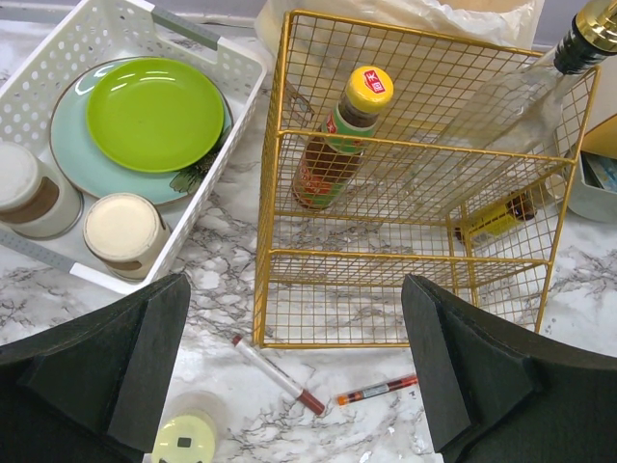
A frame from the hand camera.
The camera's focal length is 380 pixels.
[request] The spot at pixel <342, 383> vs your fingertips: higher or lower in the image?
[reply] lower
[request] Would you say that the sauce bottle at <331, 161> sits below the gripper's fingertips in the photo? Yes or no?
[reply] no
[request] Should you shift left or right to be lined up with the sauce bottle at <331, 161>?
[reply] right
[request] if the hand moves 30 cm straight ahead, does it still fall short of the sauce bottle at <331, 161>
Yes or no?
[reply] no
